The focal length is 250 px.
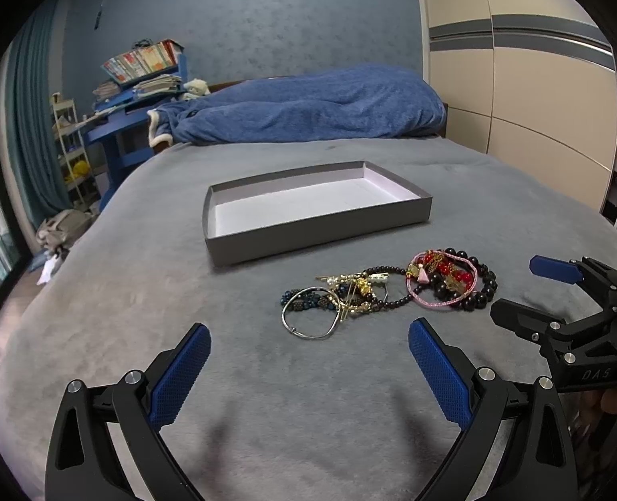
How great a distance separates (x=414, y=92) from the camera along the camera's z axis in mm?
908

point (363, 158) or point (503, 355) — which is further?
point (363, 158)

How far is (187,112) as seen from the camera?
0.946 meters

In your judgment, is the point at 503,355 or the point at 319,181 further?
the point at 319,181

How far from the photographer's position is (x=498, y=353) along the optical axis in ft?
0.454

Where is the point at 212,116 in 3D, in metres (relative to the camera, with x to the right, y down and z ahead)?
(-0.426, -0.599, 0.922)

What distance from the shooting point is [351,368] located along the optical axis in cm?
15.2

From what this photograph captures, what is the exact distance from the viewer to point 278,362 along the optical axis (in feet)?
0.526

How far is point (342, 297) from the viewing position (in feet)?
0.688

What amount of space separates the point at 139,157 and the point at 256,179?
1676 millimetres

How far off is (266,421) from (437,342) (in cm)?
10.9

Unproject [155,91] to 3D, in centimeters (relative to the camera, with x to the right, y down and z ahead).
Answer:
(-81.8, -85.4, 91.9)

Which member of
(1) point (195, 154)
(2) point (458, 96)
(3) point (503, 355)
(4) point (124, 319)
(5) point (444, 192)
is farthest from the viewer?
(2) point (458, 96)

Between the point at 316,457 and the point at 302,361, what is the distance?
7.1cm

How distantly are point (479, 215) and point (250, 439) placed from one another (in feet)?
1.406

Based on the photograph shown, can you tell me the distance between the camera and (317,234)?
27.0 centimetres

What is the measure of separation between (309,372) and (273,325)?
5.2 centimetres

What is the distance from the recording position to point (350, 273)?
0.782ft

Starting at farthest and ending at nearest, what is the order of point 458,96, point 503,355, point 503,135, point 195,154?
point 458,96, point 503,135, point 195,154, point 503,355

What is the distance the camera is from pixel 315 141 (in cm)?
98.0

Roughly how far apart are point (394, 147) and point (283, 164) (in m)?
0.418

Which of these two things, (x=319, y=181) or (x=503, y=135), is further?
(x=503, y=135)

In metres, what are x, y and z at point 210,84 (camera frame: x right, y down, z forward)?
(-0.722, -1.226, 1.406)
